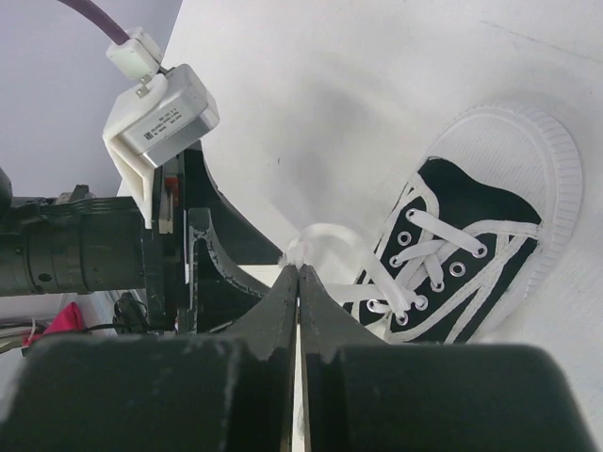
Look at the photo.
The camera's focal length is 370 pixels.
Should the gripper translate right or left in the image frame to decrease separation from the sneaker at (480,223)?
right
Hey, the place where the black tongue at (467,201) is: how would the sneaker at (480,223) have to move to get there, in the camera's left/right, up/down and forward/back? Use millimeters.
4 left, 13 up, 7 forward
